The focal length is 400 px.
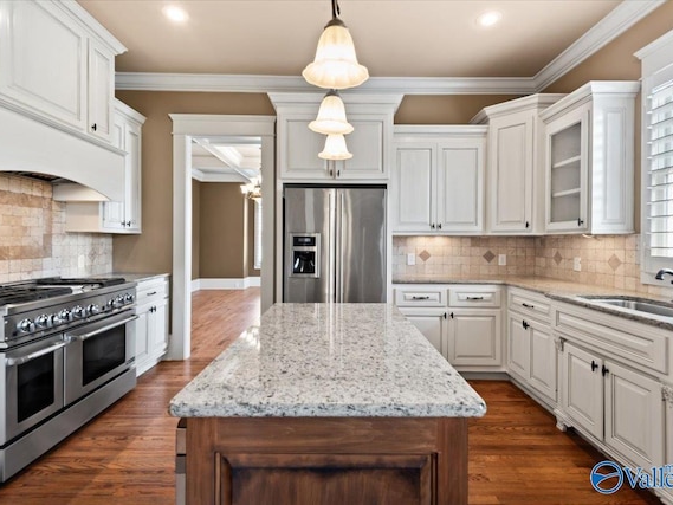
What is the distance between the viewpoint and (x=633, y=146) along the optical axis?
2740 millimetres

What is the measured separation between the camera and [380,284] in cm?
347

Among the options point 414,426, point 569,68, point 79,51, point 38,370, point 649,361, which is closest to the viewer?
point 414,426

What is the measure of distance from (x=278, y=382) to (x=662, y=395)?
180 cm

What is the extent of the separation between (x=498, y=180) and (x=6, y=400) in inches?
150

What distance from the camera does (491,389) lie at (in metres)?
3.41

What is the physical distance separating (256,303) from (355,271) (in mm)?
4895

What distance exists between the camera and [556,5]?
2.82 m

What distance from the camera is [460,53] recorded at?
3.53 m

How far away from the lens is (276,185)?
3925 millimetres

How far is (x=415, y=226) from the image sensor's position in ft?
12.5

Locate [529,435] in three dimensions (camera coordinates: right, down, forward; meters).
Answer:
(1.24, 1.18, 2.60)

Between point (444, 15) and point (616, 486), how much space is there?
10.3 ft

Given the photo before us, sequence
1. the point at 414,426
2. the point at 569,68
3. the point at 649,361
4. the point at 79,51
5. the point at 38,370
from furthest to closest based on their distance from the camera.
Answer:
the point at 569,68
the point at 79,51
the point at 38,370
the point at 649,361
the point at 414,426

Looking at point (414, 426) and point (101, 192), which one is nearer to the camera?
point (414, 426)

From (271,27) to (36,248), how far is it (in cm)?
246

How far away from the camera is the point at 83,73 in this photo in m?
2.78

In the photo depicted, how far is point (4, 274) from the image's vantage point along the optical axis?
2679 millimetres

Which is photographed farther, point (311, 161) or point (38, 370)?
point (311, 161)

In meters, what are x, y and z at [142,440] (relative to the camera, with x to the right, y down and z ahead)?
(-1.22, 1.18, 2.52)

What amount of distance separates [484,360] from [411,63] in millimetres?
2790

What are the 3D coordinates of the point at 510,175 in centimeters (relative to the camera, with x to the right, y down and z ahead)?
(156, -69, 360)

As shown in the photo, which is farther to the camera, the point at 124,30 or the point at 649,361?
the point at 124,30
